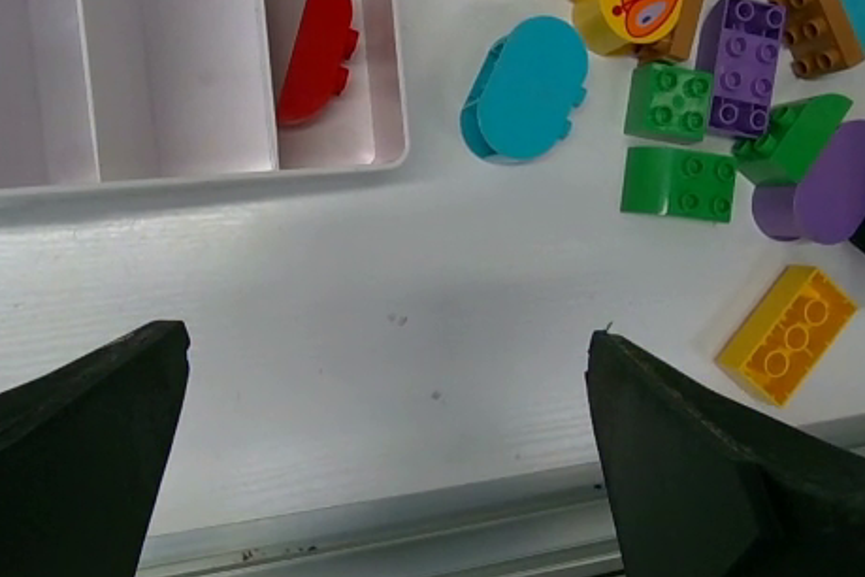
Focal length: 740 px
Question: If the left half of the photo were blacked out, could you still see the white plastic divided tray at (66,46)? Format: JSON
Answer: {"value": "no"}

Question: The white plastic divided tray at (66,46) would fall on which page of a book spread, right or left, if the image is printed mirrored? Format: JSON
Answer: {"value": "right"}

